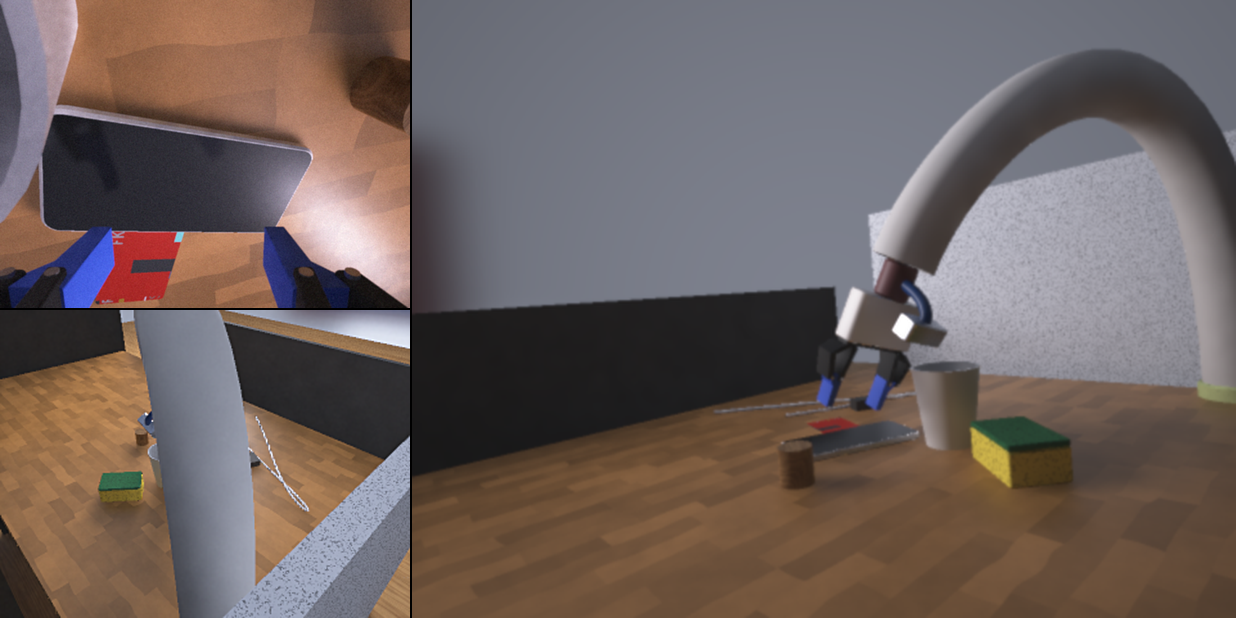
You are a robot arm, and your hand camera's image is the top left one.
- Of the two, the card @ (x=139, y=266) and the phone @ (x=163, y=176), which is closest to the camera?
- The phone.
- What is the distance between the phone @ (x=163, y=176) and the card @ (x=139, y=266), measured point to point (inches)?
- 3 in.
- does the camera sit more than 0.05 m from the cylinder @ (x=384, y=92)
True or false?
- True.
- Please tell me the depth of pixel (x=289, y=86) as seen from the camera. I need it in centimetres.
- 14 cm.
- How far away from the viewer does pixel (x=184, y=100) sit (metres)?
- 0.13 m.
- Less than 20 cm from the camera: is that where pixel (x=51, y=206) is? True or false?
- True.
